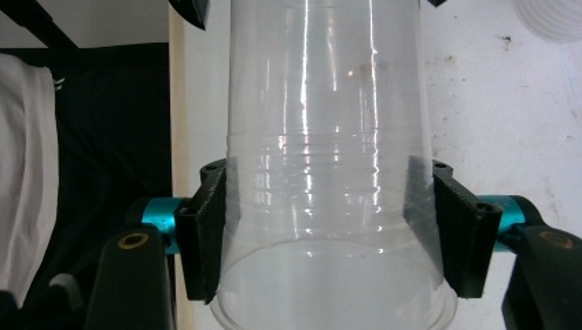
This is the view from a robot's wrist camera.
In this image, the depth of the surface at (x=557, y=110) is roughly 22 cm.
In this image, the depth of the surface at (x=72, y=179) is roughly 34 cm.
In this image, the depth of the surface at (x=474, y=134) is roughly 22 cm.
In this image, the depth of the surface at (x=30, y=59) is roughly 45 cm.
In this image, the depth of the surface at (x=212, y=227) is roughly 9 cm.
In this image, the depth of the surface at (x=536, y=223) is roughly 8 cm.
